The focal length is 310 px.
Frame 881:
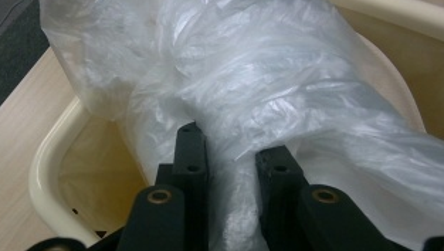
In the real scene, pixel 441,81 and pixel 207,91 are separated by 113 millimetres, point to point.
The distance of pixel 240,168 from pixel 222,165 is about 6 millimetres.
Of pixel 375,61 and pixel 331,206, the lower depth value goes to pixel 331,206.
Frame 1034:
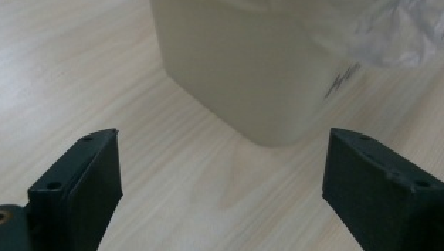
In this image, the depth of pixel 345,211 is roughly 92 millimetres.
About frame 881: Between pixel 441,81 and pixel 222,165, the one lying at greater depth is pixel 441,81.
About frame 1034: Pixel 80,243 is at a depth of 68 millimetres.
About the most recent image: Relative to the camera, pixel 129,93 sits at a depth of 255 millimetres.
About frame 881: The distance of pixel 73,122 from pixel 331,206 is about 112 millimetres.
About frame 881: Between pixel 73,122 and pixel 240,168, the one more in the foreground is pixel 240,168.
